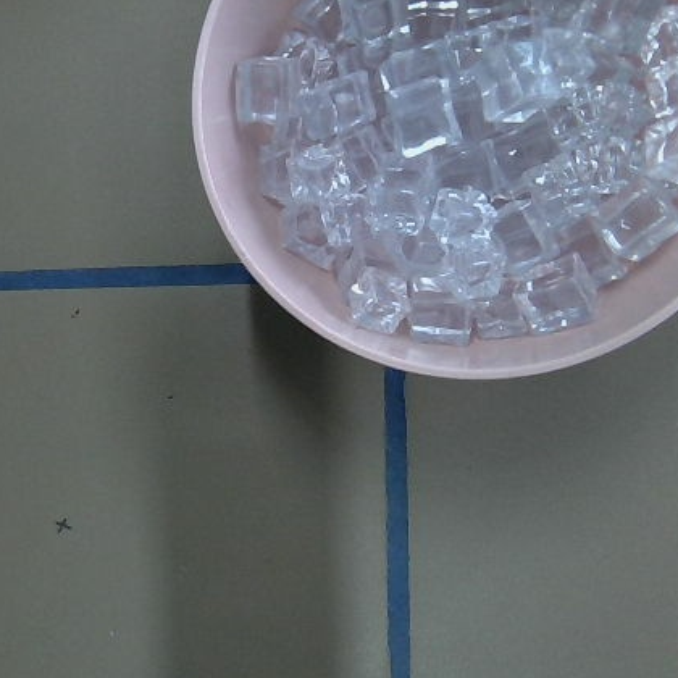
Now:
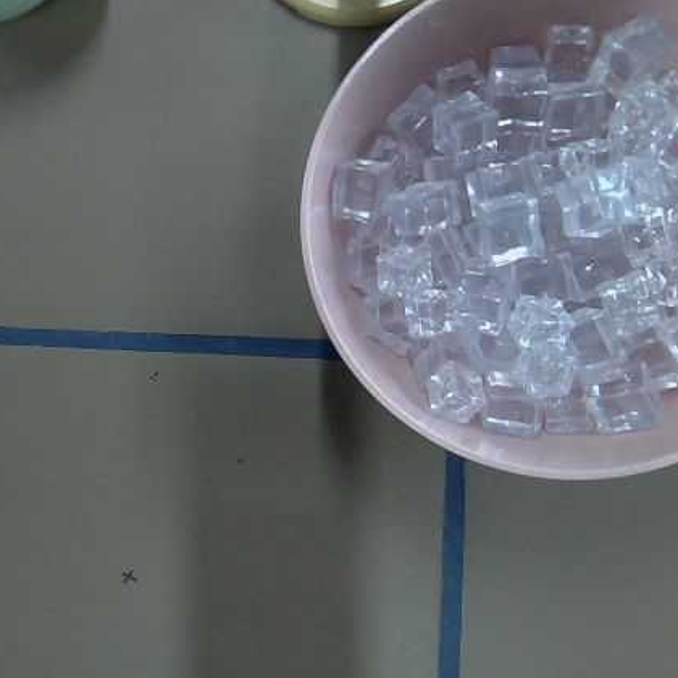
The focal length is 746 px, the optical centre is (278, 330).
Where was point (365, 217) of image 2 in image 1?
[273, 119]
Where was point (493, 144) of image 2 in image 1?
[406, 29]
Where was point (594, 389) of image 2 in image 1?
[527, 286]
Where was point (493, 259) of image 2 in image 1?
[408, 151]
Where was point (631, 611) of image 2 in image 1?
[585, 523]
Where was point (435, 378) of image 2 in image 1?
[355, 287]
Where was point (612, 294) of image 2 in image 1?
[540, 182]
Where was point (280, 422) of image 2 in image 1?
[209, 353]
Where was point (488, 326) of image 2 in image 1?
[407, 226]
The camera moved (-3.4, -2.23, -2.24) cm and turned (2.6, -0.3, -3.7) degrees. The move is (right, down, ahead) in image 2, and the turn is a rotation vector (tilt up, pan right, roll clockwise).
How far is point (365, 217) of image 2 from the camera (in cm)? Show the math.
Match in image 1: (273, 119)
Lens distortion: small
Without the rotation = (273, 119) rotated by (-2.6, 0.3, 3.7) degrees = (289, 155)
Parallax in x = 289 - 365 = -76 px
Pixels from centre = 289 - 278 = 11 px
Depth = (focal length * move right - pixels from centre * move ahead) / parallax = (746 * (-3.4) - 11 * (-2.24)) / (-76) = (-2536.4 - (-24.64)) / (-76) = -2511.76 / (-76) = 33.0 cm
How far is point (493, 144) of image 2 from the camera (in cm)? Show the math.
Match in image 1: (406, 29)
Lens distortion: small
Without the rotation = (406, 29) rotated by (-2.6, 0.3, 3.7) degrees = (426, 76)
Parallax in y = 76 - 144 = -68 px
Pixels from centre = 76 - 330 = -254 px
Depth = (focal length * move down - pixels from centre * move ahead) / parallax = (746 * (-2.23) - (-254) * (-2.24)) / (-68) = (-1663.58 - 568.96) / (-68) = -2232.54 / (-68) = 32.8 cm
